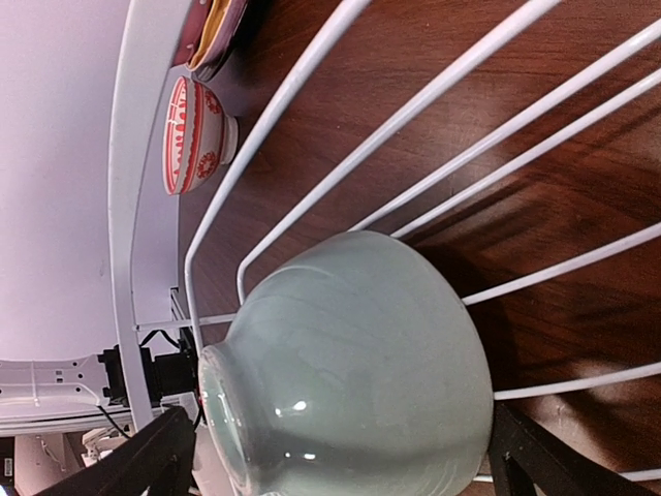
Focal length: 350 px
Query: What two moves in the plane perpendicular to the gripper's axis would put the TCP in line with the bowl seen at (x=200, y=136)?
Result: The gripper should go 11.3 centimetres left and 6.3 centimetres up.
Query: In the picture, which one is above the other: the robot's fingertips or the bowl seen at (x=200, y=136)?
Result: In the picture, the bowl seen at (x=200, y=136) is above the robot's fingertips.
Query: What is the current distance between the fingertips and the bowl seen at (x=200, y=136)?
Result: About 25.1 centimetres from the bowl seen at (x=200, y=136).
